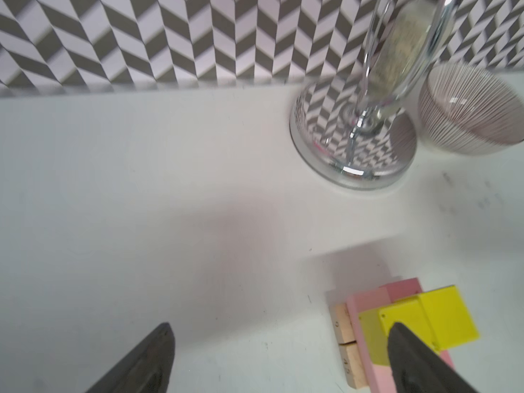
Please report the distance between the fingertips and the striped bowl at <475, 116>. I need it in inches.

14.0 inches

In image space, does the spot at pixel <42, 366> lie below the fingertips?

yes

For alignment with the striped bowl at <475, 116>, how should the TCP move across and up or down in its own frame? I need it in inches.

right by 9.9 inches, then up by 1.6 inches

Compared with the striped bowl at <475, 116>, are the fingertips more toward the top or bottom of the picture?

bottom

